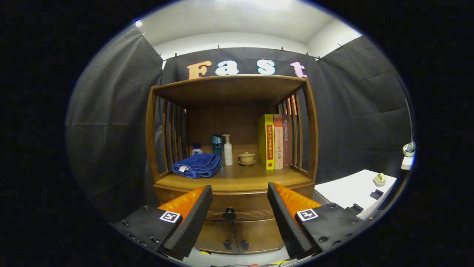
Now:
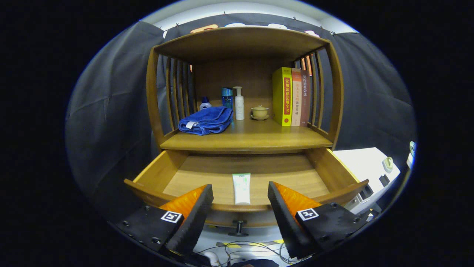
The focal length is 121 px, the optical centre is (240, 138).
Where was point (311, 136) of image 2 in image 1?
[293, 176]
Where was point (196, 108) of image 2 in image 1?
[189, 152]
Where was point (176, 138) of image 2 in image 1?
[169, 179]
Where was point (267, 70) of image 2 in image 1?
[253, 116]
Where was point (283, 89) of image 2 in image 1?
[265, 137]
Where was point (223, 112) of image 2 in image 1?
[213, 159]
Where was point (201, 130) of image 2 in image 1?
[192, 174]
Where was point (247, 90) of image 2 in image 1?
[235, 137]
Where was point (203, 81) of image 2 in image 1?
[196, 126]
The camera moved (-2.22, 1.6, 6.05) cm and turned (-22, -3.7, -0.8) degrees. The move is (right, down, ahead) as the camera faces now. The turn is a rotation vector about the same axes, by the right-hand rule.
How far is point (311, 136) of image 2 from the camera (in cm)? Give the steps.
Same point in image 1: (293, 176)
Lens distortion: too large to triangulate
Depth: about 38.1 cm
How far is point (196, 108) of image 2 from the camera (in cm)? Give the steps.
Same point in image 1: (189, 152)
Lens distortion: too large to triangulate
Depth: about 67.6 cm
